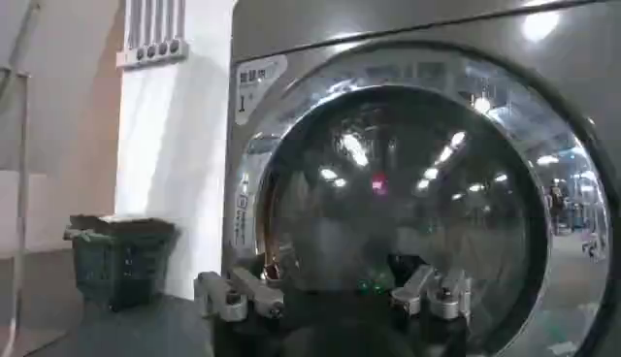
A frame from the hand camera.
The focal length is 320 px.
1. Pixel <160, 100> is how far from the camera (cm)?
The camera is 178 centimetres from pixel <160, 100>.
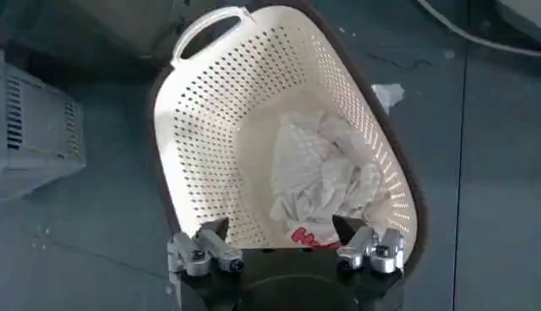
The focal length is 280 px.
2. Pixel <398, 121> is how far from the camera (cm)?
The camera is 48 centimetres from pixel <398, 121>.
